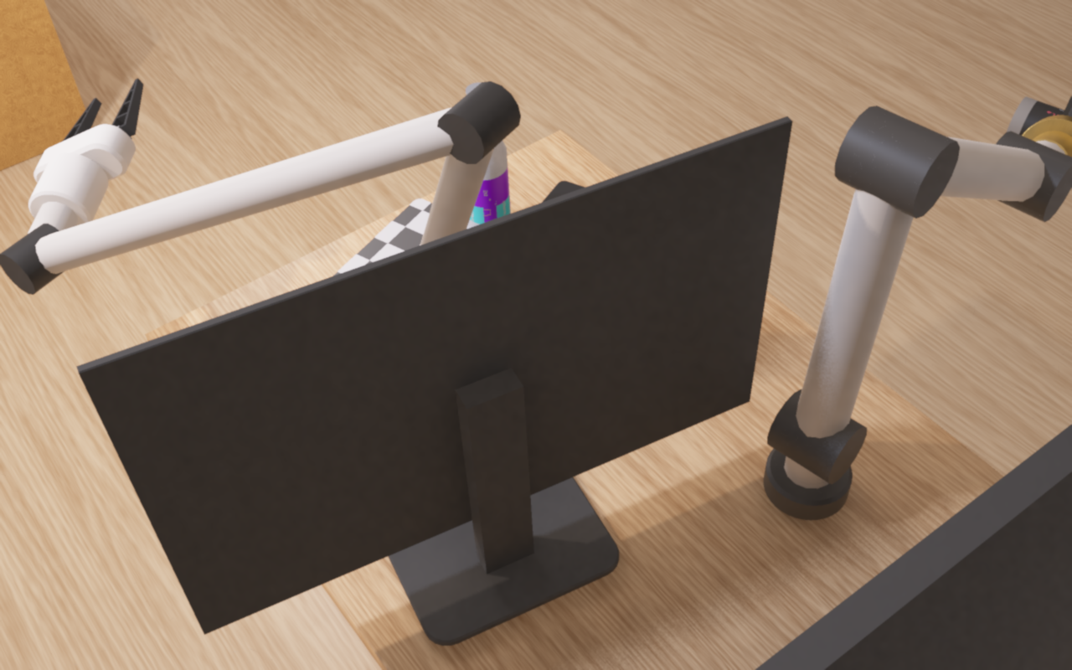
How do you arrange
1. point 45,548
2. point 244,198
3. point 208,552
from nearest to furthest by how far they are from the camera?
point 208,552
point 244,198
point 45,548

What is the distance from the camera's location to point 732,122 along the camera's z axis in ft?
9.389

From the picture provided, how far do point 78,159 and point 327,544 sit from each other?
59.5 cm

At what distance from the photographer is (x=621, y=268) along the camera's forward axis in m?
1.045

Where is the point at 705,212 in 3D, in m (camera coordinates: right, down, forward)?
(0.149, -0.108, 1.047)

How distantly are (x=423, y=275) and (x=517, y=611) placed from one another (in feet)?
1.397

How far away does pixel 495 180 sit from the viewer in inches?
59.17

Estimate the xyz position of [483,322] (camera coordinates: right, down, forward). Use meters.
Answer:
(-0.044, -0.011, 1.009)

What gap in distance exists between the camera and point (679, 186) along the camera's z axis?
39.69 inches

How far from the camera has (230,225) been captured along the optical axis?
2.668 m

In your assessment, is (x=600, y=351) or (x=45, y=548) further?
(x=45, y=548)

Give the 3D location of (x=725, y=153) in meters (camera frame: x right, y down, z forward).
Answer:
(0.161, -0.154, 1.007)

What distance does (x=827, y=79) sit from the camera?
9.733 ft

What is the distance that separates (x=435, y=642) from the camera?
1.187m

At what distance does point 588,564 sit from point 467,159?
0.435 meters

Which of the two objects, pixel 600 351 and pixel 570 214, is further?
pixel 600 351

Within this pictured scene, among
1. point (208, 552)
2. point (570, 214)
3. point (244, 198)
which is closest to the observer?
point (570, 214)

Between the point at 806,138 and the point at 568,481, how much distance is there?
173.5 centimetres

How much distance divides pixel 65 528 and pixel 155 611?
0.264 meters

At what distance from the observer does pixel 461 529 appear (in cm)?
127.0

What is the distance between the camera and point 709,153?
0.998 metres

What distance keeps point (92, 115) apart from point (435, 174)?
1291 millimetres

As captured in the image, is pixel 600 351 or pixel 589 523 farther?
pixel 589 523
